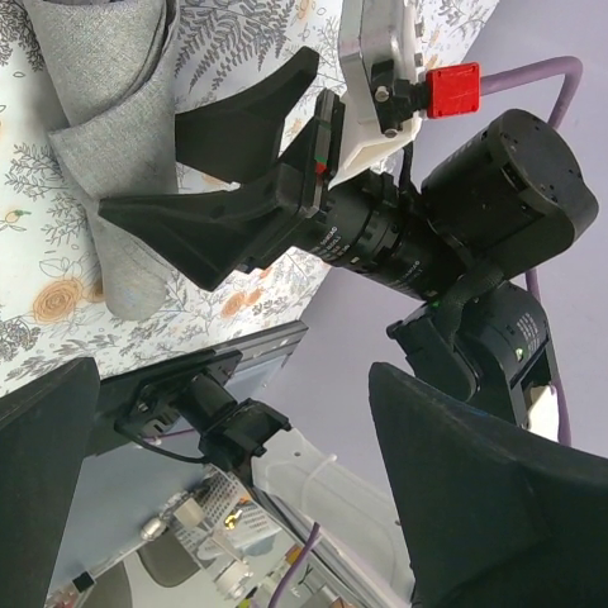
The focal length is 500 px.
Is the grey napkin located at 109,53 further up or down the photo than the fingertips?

up

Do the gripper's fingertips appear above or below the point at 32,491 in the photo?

above

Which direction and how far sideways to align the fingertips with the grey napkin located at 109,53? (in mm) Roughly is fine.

left by 57

